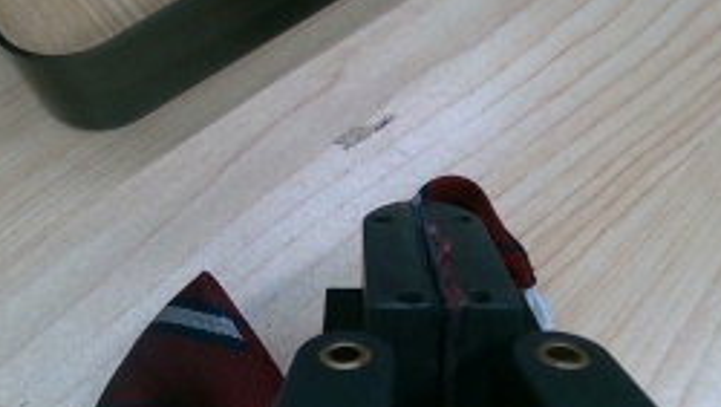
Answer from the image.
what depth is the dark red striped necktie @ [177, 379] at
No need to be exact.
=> 12 cm.
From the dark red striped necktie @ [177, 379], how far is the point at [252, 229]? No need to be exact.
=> 5 cm.
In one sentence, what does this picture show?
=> It shows a black gripper pinching a dark red striped piece of fabric, likely a necktie, above a light wooden surface.
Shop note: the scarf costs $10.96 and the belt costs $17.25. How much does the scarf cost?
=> $10.96
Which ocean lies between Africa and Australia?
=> The Indian Ocean lies between Africa and Australia.
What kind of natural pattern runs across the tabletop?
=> Wood grain lines
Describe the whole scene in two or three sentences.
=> A black gripper is holding part of a dark red striped fabric item, which looks like a necktie, over a pale wooden surface. A pointed end of the fabric lies to the lower left. Part of a dark, rounded-corner object shows in the upper left corner.
